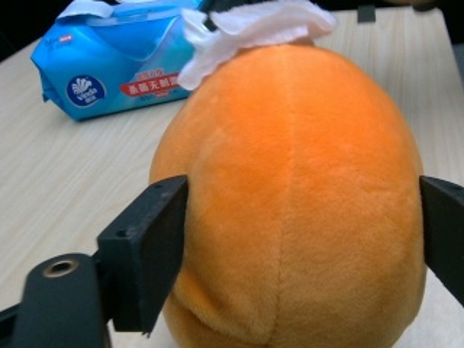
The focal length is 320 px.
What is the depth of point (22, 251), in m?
0.21
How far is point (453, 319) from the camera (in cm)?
14.5
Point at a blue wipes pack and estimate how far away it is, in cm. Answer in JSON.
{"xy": [112, 52], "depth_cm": 27.3}
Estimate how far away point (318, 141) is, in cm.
7.6
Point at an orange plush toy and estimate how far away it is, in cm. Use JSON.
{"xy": [287, 141], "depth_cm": 7.6}
